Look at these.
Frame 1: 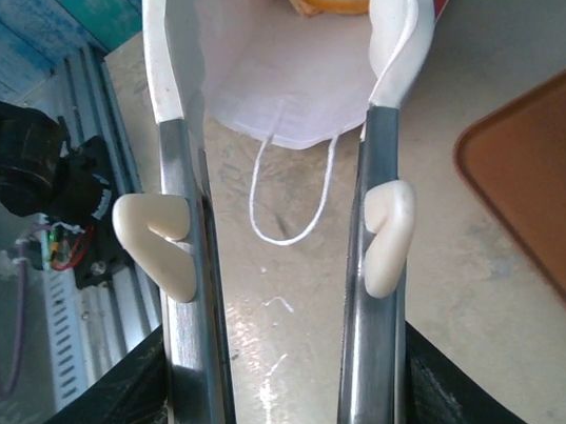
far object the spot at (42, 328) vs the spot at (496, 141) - The spot at (42, 328)
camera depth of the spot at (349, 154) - 0.38 meters
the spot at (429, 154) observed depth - 0.35 meters
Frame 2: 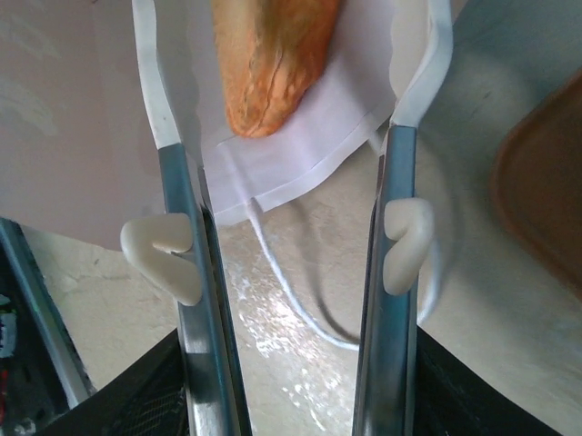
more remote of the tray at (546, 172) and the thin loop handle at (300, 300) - The thin loop handle
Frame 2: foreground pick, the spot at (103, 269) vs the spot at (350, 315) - The spot at (350, 315)
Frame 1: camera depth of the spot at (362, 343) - 0.08 meters
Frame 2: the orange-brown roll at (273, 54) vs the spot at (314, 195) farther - The spot at (314, 195)
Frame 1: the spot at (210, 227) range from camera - 0.09 meters
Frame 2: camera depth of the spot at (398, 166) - 0.08 meters
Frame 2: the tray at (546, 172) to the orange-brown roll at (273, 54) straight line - 0.13 meters
